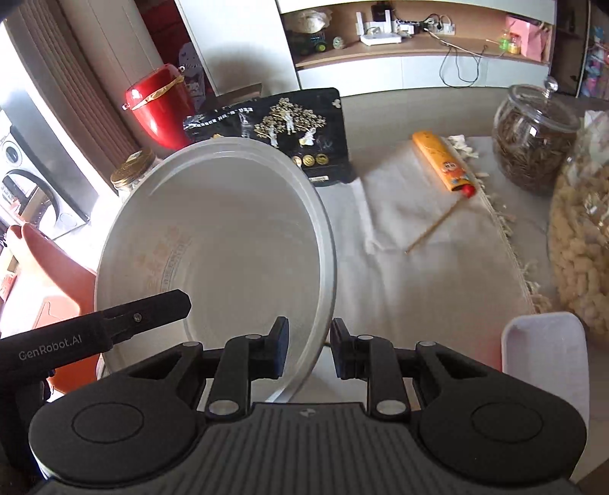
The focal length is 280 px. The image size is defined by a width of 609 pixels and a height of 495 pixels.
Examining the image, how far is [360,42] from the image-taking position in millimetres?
1320

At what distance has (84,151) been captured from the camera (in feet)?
3.01

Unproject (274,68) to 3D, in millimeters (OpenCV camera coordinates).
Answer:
(-174, -979, 1241)

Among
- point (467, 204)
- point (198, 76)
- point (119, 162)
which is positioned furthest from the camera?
point (198, 76)

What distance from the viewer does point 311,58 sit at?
1.27 metres

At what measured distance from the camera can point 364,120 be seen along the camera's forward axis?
124.8cm

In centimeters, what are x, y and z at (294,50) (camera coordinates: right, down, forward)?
(-7.1, -113.2, 125.8)

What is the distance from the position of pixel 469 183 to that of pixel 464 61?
4.726 feet

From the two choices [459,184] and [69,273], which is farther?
[69,273]

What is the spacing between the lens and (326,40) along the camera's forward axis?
1.26m

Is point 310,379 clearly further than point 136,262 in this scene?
Yes

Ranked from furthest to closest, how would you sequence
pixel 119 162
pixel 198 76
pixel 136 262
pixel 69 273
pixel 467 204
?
pixel 198 76, pixel 119 162, pixel 69 273, pixel 467 204, pixel 136 262

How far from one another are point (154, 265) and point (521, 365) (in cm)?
37.1

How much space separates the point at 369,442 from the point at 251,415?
25 mm

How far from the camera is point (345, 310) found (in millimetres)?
330

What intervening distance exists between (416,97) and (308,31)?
0.69 meters

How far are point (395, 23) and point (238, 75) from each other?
101.7 cm

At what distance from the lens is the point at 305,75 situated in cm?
129.2

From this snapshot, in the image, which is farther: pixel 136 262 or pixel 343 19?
pixel 343 19

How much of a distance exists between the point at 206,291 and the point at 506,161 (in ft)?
1.51

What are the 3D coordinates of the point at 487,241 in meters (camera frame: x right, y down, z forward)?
(0.244, -0.021, 0.330)

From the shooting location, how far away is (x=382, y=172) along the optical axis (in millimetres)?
444

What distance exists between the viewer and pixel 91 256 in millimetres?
1200
